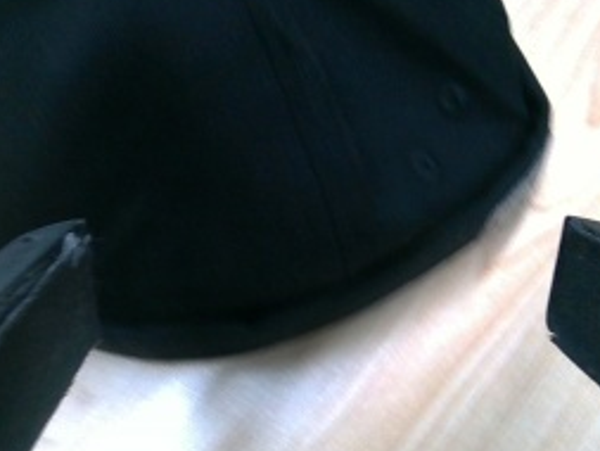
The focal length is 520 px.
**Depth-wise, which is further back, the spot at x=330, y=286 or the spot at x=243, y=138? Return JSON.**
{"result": "spot at x=330, y=286"}

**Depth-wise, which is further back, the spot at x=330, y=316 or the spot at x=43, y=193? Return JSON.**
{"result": "spot at x=330, y=316"}

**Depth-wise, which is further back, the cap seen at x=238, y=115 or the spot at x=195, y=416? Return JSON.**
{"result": "spot at x=195, y=416"}

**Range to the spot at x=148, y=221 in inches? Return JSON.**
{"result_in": 5.3}

